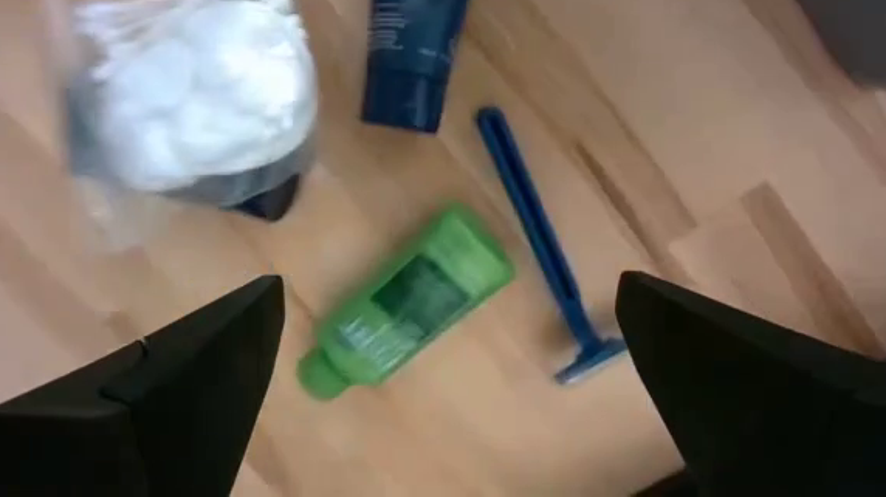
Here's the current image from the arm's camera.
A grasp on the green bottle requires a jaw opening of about three centimetres.
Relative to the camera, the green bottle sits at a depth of nineteen centimetres.
